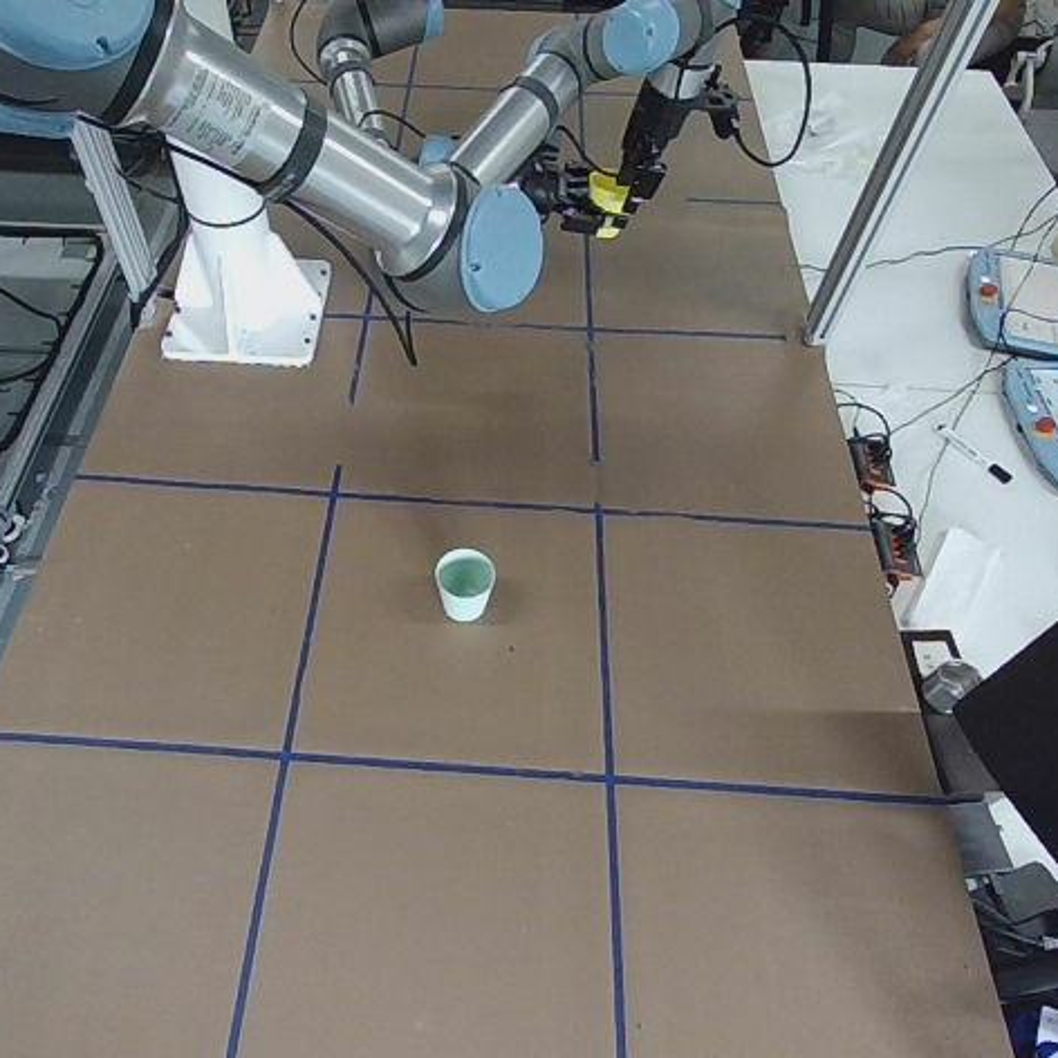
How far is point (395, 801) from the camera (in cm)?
99.2
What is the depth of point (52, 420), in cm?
236.8
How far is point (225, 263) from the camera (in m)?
1.324
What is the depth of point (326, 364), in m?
1.410
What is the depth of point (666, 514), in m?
1.235
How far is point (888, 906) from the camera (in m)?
0.926
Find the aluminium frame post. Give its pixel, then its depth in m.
(960, 36), 1.014 m
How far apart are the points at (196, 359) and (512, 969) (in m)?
1.045
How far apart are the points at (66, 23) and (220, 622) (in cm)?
74.9
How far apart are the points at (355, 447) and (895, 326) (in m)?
1.109
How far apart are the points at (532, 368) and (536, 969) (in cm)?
90.6
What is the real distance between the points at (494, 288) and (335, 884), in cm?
67.3
